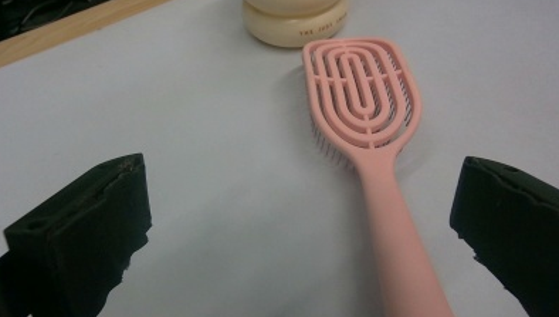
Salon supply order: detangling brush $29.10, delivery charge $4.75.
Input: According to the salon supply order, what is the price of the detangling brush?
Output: $29.10
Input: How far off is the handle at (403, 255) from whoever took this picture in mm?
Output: 152
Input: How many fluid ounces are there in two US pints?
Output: 32 fluid ounces
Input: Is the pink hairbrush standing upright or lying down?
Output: The pink hairbrush is lying down on the white surface.
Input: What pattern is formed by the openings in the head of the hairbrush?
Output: The openings form a pattern of nested, elongated ovals.
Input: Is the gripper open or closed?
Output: The gripper is open.
